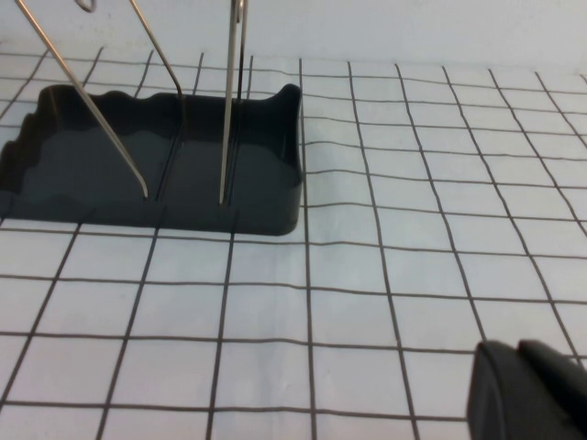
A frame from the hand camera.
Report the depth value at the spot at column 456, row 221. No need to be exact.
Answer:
~400 mm
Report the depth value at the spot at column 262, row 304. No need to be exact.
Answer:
~331 mm
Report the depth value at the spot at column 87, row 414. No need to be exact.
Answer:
~272 mm
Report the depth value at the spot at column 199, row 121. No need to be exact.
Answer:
~466 mm
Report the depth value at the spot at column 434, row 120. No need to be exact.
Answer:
~502 mm
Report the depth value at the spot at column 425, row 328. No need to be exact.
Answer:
~326 mm
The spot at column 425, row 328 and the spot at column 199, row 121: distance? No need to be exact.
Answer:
~257 mm
